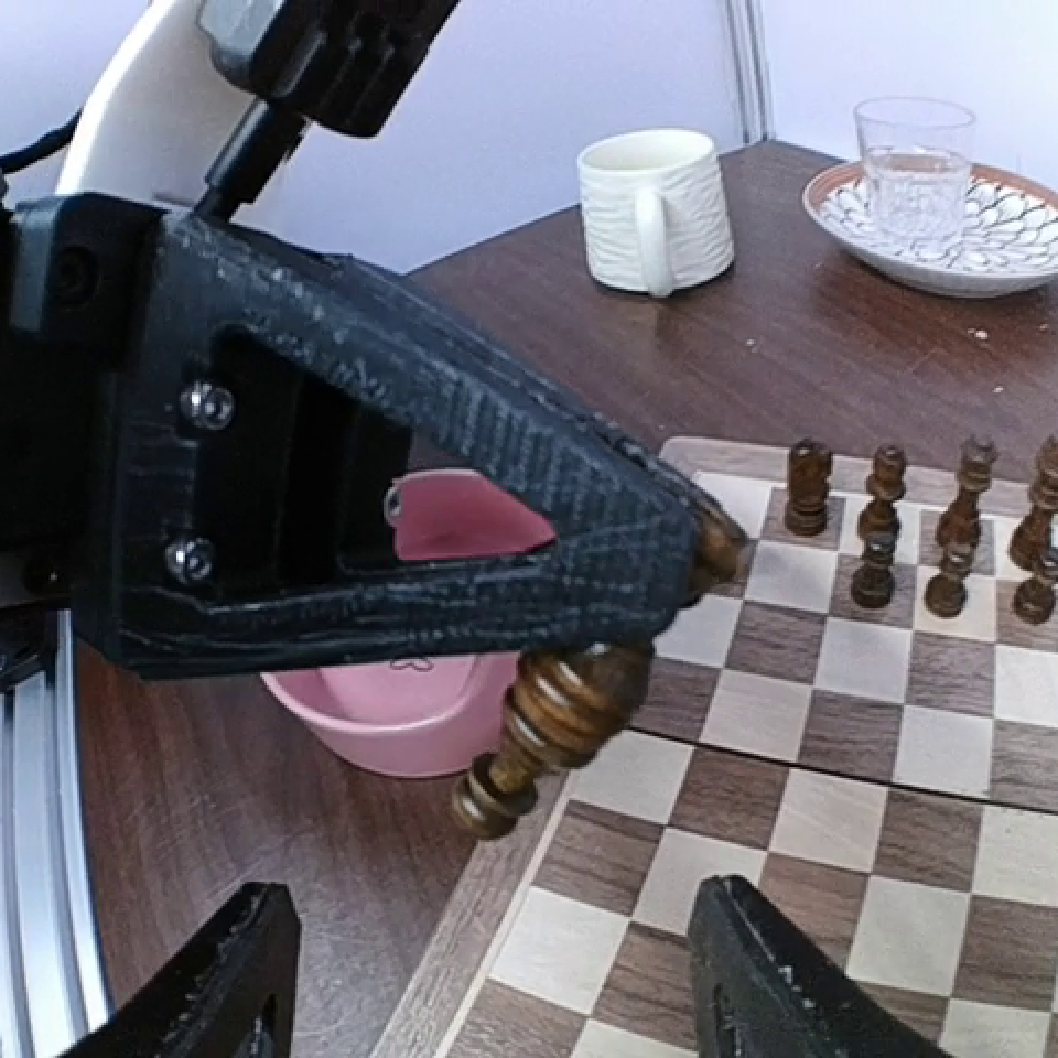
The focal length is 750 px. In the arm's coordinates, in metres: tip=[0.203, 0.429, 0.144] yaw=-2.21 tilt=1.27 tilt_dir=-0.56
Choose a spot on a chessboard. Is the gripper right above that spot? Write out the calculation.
Chessboard: at (944, 792)
Where the gripper would land: (602, 1036)
Gap right in the picture ≈ 0.107 m
Gap up in the picture ≈ 0.049 m
Picture right, in the arm's axes = (cos(yaw), sin(yaw)) = (cos(-2.21), sin(-2.21)) = (-0.597, -0.803)
Picture up, in the arm's axes = (-sin(yaw), cos(yaw)) = (0.803, -0.597)
Move = gap right × picture right + gap up × picture up = 0.107 × (-0.597, -0.803) + 0.049 × (0.803, -0.597) = (-0.025, -0.115) m
Goal = tip + move = (0.203, 0.429) + (-0.025, -0.115) = (0.178, 0.314) m
Length of the move = √((-0.025)² + (-0.115)²) = 0.118 m
Lined up (within 0.02 m)? 0.118 ≥ 0.02, so no
